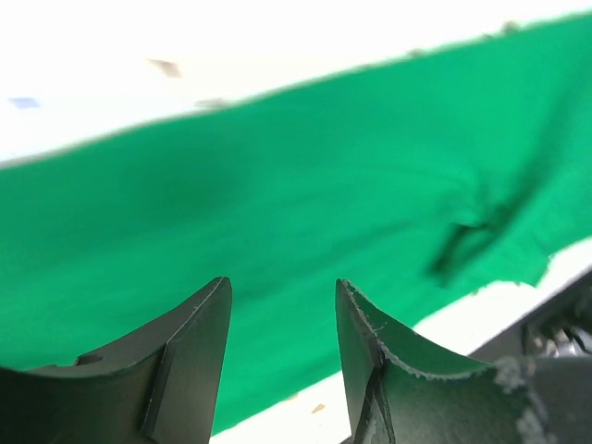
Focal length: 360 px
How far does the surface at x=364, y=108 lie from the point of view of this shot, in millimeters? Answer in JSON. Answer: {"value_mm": 196}
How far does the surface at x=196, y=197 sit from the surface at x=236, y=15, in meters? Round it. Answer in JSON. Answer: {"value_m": 0.08}
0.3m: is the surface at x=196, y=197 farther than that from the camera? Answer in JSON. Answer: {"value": false}
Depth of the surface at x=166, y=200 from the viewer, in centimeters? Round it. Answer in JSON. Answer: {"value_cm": 17}
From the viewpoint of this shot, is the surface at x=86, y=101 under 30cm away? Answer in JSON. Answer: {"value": true}
